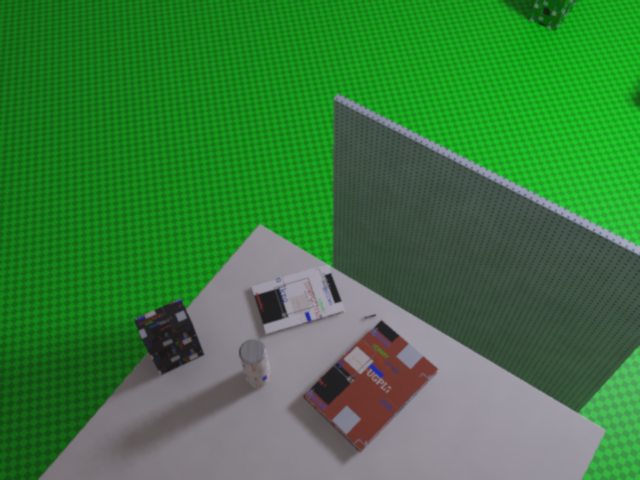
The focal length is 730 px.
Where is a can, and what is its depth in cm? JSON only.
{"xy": [255, 363], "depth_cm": 140.3}
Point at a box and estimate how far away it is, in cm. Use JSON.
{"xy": [169, 336], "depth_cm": 141.4}
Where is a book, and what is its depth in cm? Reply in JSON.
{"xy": [297, 299], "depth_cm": 160.8}
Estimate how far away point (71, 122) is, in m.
3.00
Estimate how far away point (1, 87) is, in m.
3.11
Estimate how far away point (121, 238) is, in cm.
271.0
